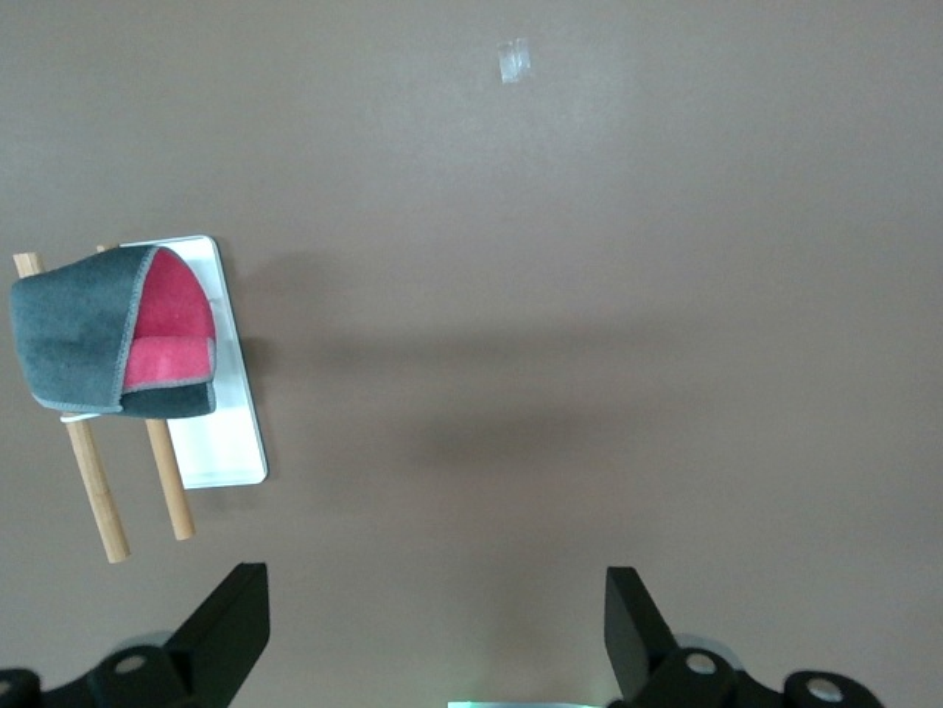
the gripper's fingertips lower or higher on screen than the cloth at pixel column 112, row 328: lower
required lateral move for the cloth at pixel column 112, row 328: left
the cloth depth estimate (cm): 40.5
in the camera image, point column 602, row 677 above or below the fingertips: below
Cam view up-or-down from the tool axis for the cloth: up
